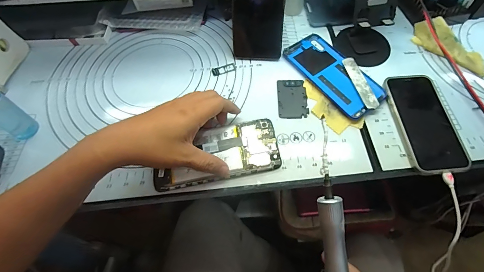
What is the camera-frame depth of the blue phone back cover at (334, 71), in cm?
45.1
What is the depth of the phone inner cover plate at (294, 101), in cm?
42.7
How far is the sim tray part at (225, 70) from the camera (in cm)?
45.6
